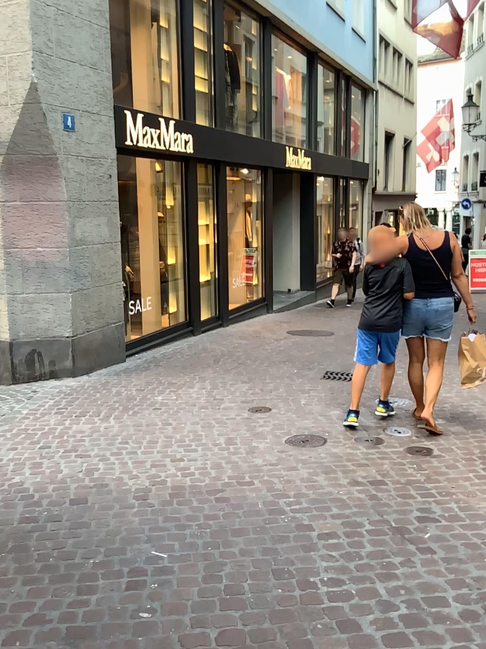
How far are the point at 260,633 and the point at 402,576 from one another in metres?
0.71

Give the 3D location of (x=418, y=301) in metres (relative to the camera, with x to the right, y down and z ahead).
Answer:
(1.24, -0.16, 4.86)

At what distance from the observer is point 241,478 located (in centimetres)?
397

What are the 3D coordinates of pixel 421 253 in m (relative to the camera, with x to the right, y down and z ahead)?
(1.25, -0.50, 4.82)

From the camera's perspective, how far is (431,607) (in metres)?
2.55

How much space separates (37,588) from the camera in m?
2.71

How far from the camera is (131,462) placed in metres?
4.25

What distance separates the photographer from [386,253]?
4.85 meters

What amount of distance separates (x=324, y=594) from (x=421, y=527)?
0.82m

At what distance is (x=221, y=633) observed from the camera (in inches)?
94.1

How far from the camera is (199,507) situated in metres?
3.53

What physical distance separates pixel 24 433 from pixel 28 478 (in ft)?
3.23

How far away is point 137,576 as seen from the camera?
280cm

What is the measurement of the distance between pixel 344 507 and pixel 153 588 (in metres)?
1.19

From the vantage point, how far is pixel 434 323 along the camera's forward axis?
16.0 feet

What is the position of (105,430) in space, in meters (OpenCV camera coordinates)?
(-0.99, 0.76, 4.97)
